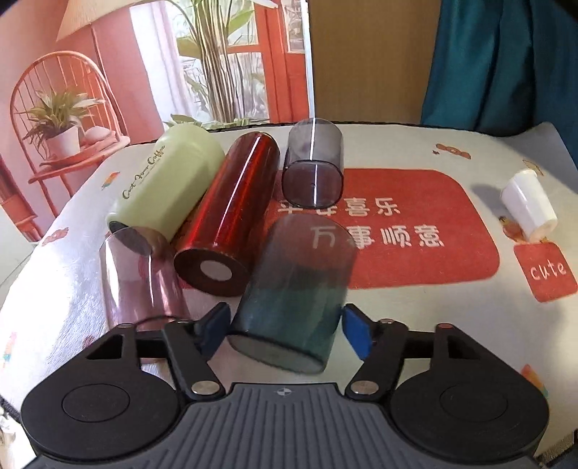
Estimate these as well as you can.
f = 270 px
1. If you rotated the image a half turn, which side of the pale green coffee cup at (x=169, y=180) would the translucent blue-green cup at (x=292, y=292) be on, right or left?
left
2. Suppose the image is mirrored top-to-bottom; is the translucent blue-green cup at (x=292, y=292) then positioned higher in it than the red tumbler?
yes
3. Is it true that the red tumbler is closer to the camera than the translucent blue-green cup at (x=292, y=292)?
no
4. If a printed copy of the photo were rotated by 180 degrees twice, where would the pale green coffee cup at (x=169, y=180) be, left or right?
left
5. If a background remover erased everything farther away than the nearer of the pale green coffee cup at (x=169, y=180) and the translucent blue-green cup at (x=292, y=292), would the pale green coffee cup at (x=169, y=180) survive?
no
